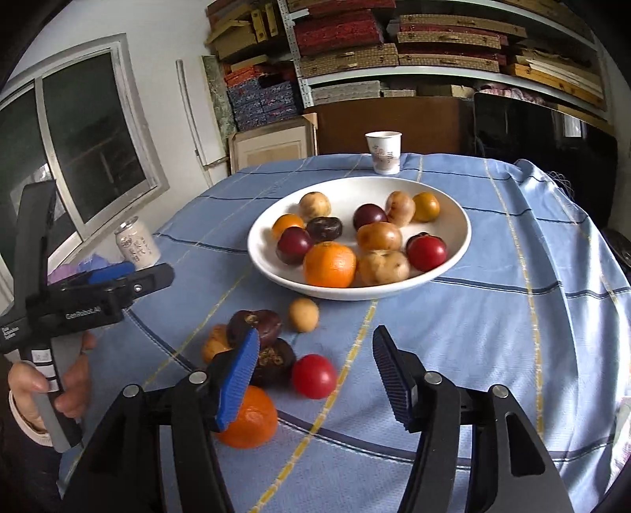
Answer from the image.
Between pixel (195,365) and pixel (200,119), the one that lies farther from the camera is pixel (200,119).
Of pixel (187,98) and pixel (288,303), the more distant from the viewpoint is pixel (187,98).
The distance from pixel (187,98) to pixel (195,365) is 1658 mm.
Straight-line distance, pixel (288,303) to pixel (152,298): 217 mm.
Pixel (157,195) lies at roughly 1182 mm from the camera.
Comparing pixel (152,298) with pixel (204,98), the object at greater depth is pixel (204,98).
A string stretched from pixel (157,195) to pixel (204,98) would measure 736 mm.
